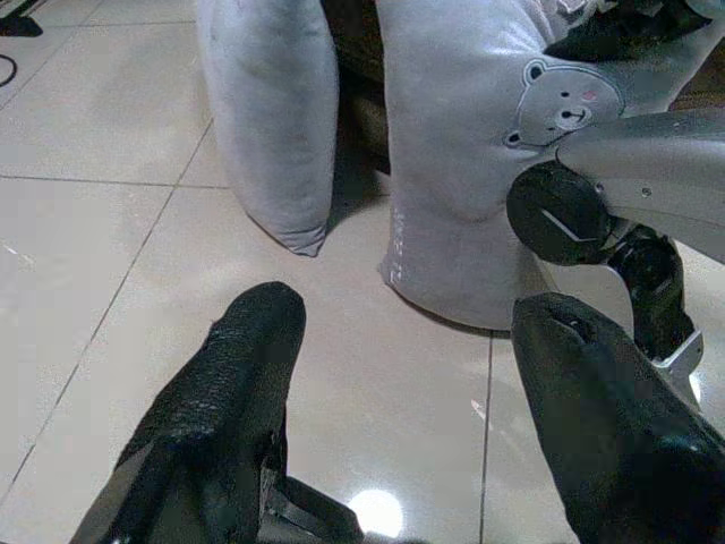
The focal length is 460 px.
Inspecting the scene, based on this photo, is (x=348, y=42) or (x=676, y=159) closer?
(x=676, y=159)

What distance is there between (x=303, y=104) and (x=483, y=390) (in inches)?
16.90

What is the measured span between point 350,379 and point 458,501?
7.90 inches

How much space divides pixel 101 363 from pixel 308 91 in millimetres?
503

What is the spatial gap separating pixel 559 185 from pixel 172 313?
60.2 centimetres

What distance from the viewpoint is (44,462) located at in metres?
0.618

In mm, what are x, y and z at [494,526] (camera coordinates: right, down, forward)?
(141, 291, 524)

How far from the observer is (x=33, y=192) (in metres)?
0.921

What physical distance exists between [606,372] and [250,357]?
0.176 feet

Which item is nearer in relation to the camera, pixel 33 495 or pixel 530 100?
pixel 530 100

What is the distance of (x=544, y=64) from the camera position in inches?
14.18

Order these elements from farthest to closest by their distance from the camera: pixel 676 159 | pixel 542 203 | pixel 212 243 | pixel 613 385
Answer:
pixel 212 243
pixel 542 203
pixel 676 159
pixel 613 385

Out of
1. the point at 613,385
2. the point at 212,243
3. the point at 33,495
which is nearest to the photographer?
the point at 613,385

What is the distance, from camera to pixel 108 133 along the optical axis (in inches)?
38.93

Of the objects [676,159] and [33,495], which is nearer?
[676,159]

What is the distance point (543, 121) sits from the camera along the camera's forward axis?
37.8 cm

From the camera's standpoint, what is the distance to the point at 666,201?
294 millimetres

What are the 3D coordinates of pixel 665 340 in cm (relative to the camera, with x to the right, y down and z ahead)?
(25.7, 6.1, 40.3)

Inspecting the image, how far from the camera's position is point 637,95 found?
1.138 feet

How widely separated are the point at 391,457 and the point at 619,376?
552 millimetres

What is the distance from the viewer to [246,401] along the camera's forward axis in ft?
0.216

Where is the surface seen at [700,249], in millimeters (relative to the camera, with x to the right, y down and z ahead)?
(210, -13, 294)

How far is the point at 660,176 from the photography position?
0.954 feet
